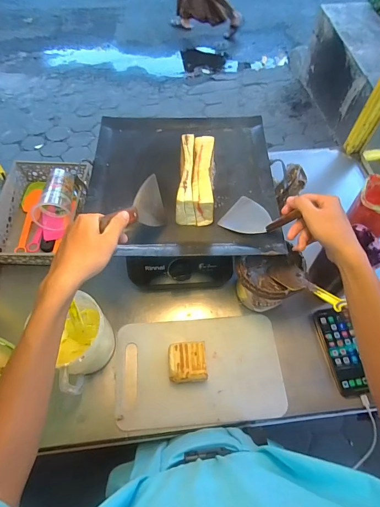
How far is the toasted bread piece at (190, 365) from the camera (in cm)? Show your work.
Opposite edges: (188, 342), (188, 383)
Real span ~ 7.9 cm
Span in pixels = 383 - 342 = 41 px
Focal length ~ 310 px
Distance from the camera = focal length * real span / span in pixels = 310 * 7.9 / 41 = 59.7 cm
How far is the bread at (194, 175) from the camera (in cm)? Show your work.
Opposite edges: (193, 134), (192, 226)
Real span ~ 18.5 cm
Span in pixels = sqrt((193 - 192)**2 + (226 - 134)**2) = 92 px
Distance from the camera = focal length * real span / span in pixels = 310 * 18.5 / 92 = 62.3 cm
